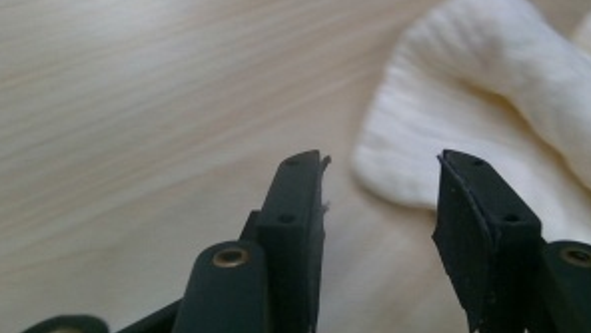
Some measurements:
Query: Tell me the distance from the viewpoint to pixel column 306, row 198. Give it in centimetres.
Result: Around 8.2cm
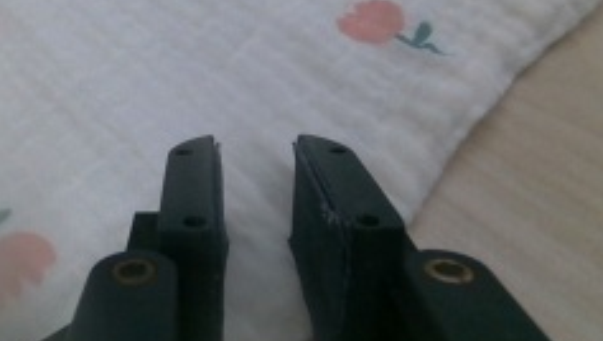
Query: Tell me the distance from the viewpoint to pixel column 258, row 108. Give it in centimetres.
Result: Around 12.6cm
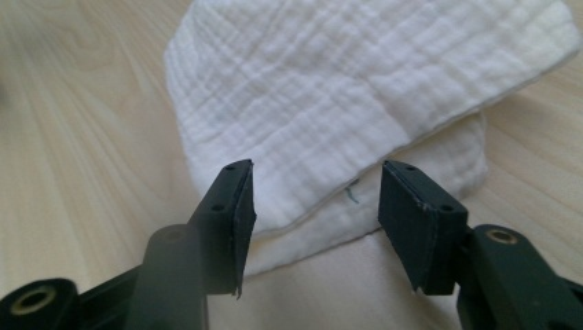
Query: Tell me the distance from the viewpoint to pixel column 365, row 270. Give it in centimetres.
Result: Around 11.2cm
